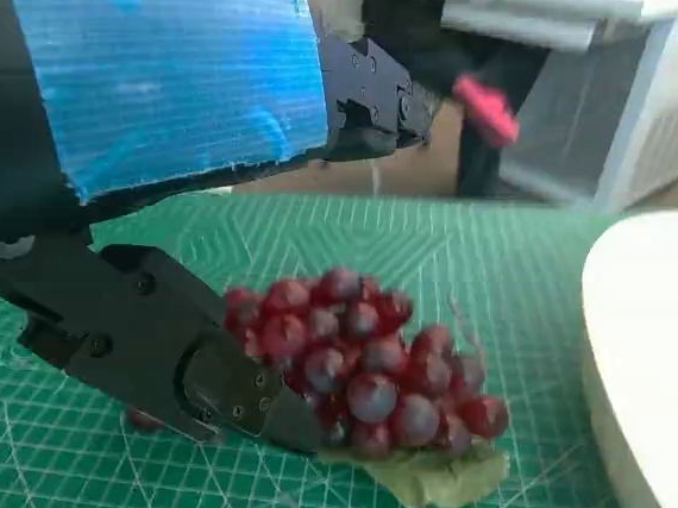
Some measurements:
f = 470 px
[request] Estimate how far from the lens the leaf at [432, 477] is. Answer in centimeters. A rough figure will do.
[reply] 17 centimetres
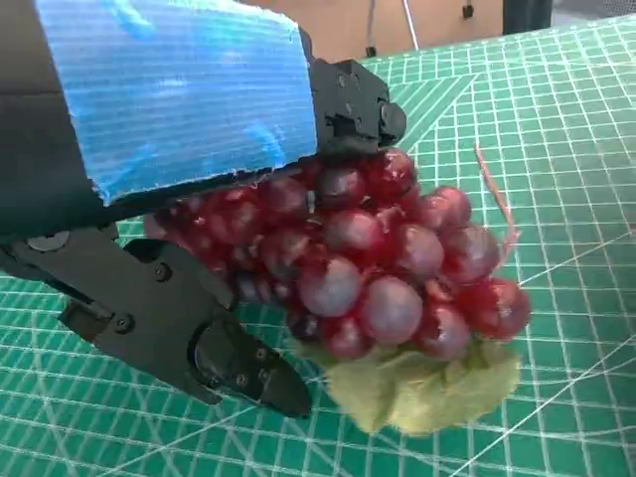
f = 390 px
[request] Estimate how far from the lens the thin stem at [497, 195] is. Answer in centimeters. A rough figure will do.
[reply] 18 centimetres
